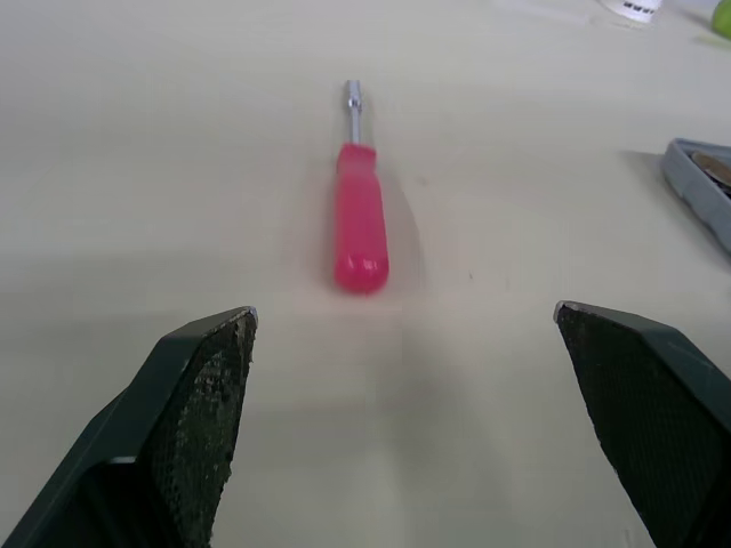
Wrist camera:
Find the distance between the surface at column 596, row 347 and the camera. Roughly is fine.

9 cm

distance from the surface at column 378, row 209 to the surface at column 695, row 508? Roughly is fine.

15 cm

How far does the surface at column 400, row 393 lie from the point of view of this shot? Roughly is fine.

15 cm

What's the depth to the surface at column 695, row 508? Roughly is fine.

6 cm

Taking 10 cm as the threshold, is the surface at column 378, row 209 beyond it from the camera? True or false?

true

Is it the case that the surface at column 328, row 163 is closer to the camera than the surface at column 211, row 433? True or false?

false

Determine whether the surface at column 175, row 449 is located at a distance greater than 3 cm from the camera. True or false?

true

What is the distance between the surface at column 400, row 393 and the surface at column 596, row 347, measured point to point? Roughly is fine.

7 cm

